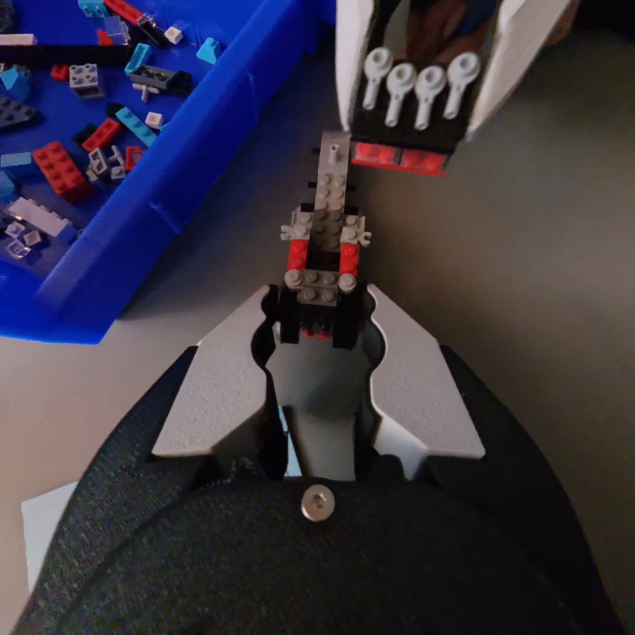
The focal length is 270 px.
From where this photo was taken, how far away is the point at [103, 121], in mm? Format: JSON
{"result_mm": 167}
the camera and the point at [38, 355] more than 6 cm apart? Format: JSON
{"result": true}
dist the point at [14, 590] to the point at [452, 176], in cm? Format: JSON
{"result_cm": 30.9}
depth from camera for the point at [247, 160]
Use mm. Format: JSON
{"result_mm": 175}
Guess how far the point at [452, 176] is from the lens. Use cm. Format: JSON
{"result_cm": 17.6}
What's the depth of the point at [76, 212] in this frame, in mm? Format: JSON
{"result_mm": 161}
